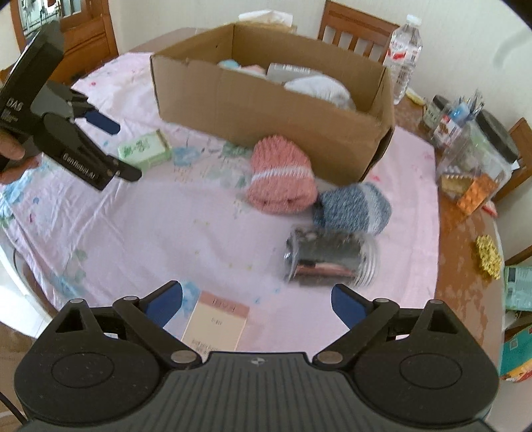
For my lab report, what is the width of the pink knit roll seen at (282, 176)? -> about 6.6 cm
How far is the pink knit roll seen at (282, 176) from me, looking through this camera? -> about 23.8 cm
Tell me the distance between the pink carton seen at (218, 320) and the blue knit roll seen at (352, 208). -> about 15.8 cm
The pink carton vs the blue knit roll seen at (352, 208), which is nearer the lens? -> the pink carton
